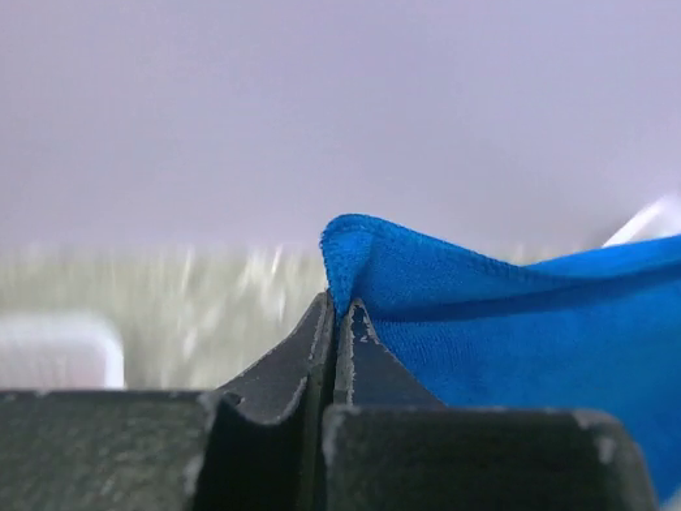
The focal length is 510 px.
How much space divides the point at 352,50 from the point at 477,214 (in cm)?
29.0

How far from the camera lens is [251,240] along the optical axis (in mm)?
615

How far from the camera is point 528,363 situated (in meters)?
0.163

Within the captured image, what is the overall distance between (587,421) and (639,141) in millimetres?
646

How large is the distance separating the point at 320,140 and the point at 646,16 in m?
0.318

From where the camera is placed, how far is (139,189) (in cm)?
52.7

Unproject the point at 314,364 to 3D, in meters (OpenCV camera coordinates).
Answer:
(-0.005, 0.020, 0.094)

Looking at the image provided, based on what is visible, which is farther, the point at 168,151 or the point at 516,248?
the point at 516,248

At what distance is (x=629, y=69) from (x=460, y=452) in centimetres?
56.5

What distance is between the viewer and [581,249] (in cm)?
73.8

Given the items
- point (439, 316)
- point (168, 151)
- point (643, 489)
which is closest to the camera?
point (643, 489)

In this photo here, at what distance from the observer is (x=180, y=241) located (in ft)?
1.968

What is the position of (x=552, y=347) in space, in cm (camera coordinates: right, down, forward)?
(7.0, 3.0, 16.4)

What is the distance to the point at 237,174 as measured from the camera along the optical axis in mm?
528

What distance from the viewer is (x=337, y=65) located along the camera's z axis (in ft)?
1.450

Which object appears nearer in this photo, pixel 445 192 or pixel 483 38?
pixel 483 38

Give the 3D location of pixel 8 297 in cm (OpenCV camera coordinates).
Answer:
(-34.6, 4.4, 54.3)

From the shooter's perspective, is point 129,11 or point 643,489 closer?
point 643,489

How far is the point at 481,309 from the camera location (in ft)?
0.514

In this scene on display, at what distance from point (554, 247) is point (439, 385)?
63.2cm

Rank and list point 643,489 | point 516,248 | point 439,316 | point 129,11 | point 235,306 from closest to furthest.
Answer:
1. point 643,489
2. point 439,316
3. point 129,11
4. point 235,306
5. point 516,248

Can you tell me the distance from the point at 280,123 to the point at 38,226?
287 millimetres

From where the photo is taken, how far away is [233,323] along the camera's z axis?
574 mm
